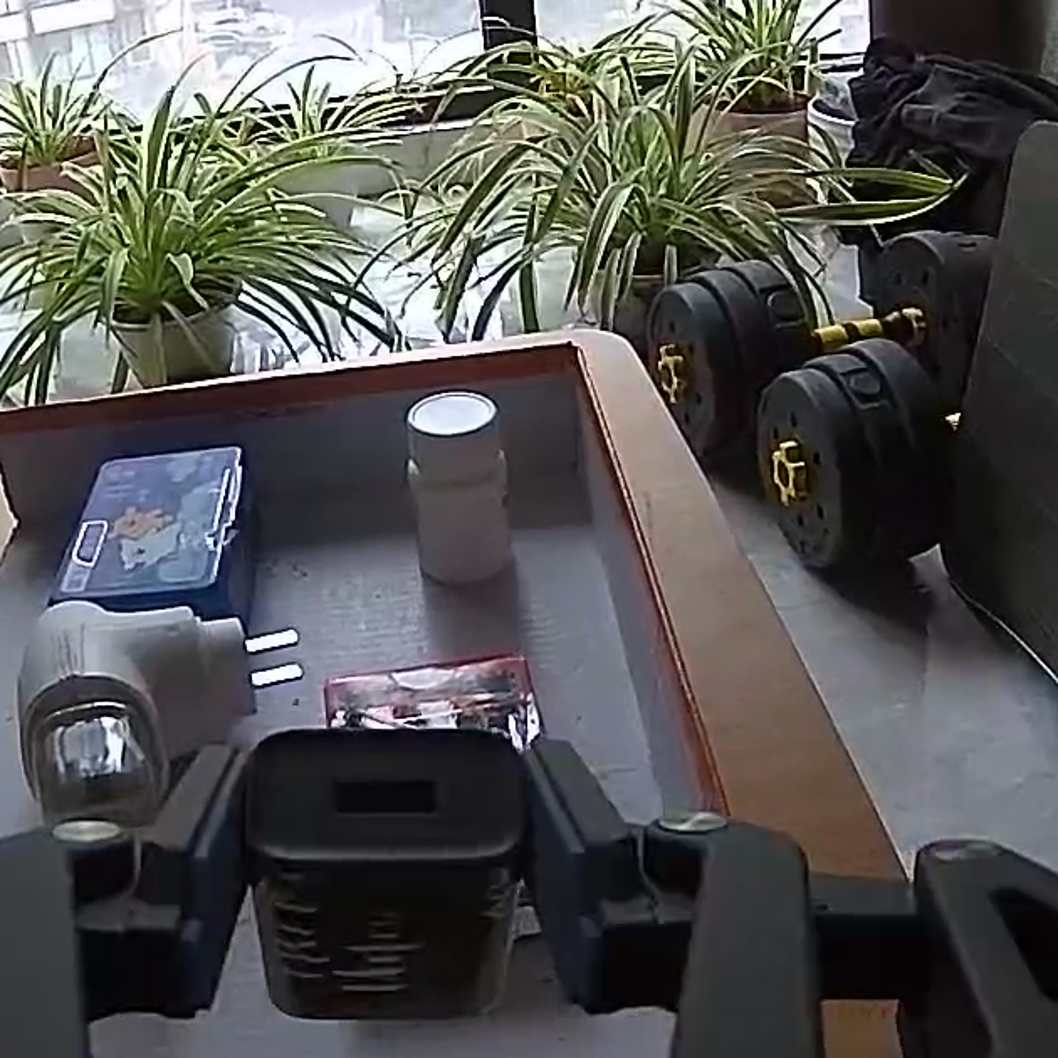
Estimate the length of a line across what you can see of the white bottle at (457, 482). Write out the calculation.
Actual size ≈ 6.4 cm
Edges: (449, 391), (468, 585)
Apparent size = sqrt((468 - 449)^2 + (585 - 391)^2) = 195 px
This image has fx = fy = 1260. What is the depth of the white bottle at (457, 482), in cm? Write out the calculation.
Distance from the camera = focal length * actual size / apparent size = 1260 * 6.4 / 195 = 41.4 cm
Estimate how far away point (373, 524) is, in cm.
44.5
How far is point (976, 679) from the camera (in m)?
0.856
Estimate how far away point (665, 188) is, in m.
1.286
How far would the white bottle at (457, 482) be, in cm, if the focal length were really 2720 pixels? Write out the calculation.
Distance from the camera = focal length * actual size / apparent size = 2720 * 6.4 / 195 = 89.3 cm
